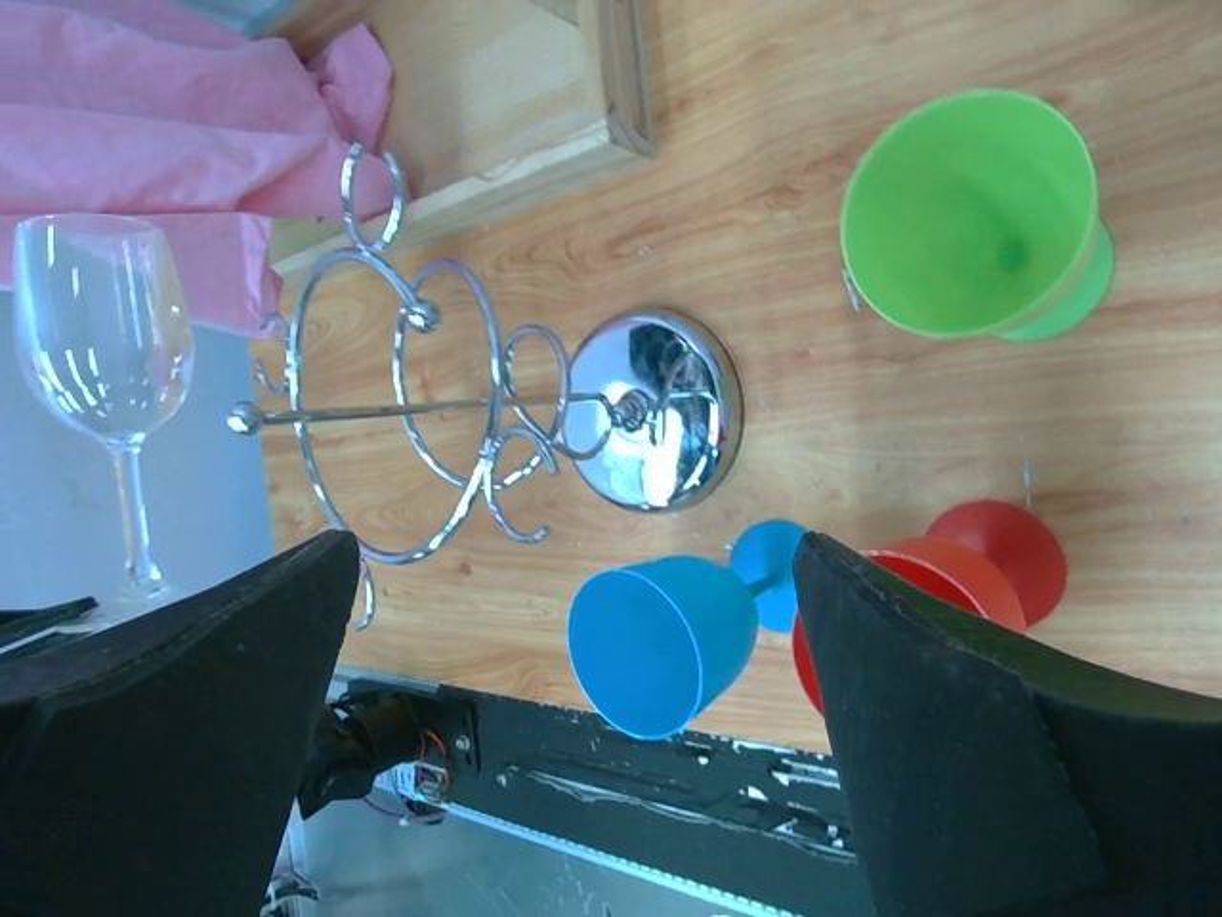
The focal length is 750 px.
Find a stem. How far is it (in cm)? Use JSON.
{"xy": [142, 572], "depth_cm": 33.7}
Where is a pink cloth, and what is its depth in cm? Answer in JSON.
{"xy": [142, 109], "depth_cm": 55.1}
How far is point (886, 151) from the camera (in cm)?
27.4
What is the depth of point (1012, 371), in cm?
39.8
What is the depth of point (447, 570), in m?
0.700
